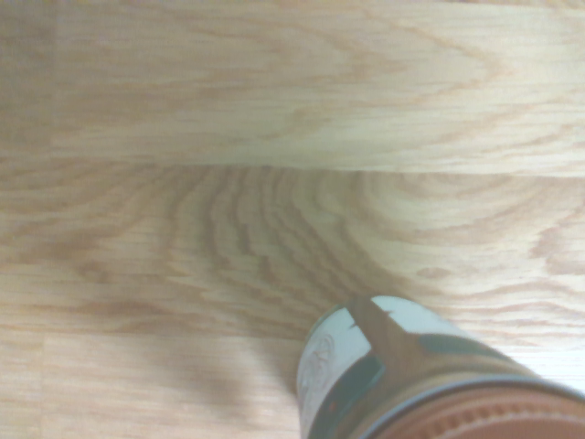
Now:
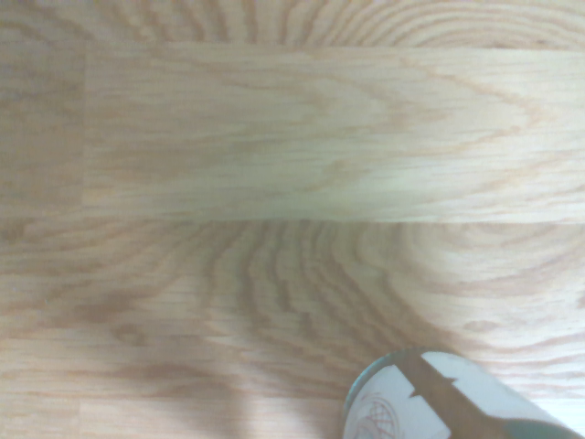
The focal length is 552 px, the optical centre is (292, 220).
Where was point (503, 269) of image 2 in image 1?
[457, 218]
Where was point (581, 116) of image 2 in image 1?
[540, 71]
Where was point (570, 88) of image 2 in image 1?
[530, 43]
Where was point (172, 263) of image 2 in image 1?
[136, 205]
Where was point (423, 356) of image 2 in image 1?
[373, 298]
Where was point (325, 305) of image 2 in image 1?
[284, 249]
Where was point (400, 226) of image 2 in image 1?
[359, 174]
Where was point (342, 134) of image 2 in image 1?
[304, 84]
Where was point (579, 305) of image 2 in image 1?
[532, 255]
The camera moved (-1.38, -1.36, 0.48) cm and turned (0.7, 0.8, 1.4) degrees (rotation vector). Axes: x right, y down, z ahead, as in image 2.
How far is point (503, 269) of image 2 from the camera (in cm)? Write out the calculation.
Match in image 1: (457, 218)
Lens distortion: small
With the camera's turn undone = (457, 218) rotated by (-0.7, -0.8, -1.4) degrees = (449, 221)
Shift in x = 449 - 503 = -54 px
Pixels from centre = 449 - 292 = 157 px
Depth = (focal length * move right - pixels from centre * move ahead) / shift = (552 * (-1.38) - 157 * 0.48) / (-54) = (-761.76 - 75.36) / (-54) = -837.12 / (-54) = 15.5 cm
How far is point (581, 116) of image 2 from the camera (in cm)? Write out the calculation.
Match in image 1: (540, 71)
Lens distortion: small
With the camera's turn undone = (540, 71) rotated by (-0.7, -0.8, -1.4) degrees = (526, 73)
Shift in x = 526 - 581 = -55 px
Pixels from centre = 526 - 292 = 234 px
Depth = (focal length * move right - pixels from centre * move ahead) / shift = (552 * (-1.38) - 234 * 0.48) / (-55) = (-761.76 - 112.32) / (-55) = -874.08 / (-55) = 15.9 cm
